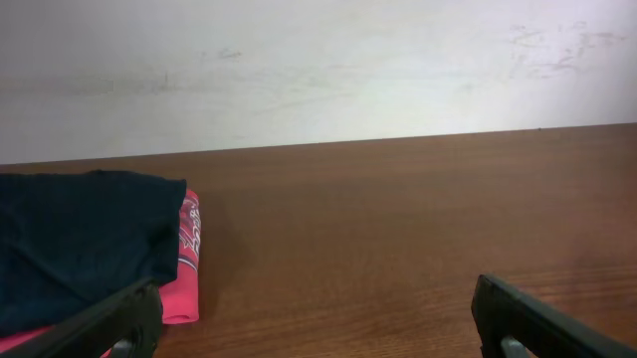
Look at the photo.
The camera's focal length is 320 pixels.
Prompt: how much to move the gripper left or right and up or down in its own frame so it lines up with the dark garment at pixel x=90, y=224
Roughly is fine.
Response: 0.20 meters left, then 0.08 meters down.

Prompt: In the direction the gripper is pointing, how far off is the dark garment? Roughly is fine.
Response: 0.16 meters.

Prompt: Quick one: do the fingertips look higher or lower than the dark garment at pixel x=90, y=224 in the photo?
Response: Lower.

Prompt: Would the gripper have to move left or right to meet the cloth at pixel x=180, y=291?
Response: Left.

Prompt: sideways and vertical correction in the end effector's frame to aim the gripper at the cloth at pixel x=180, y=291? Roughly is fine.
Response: 0.12 meters left, then 0.13 meters down.

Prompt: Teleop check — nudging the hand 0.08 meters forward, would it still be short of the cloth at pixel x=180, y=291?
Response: Yep.

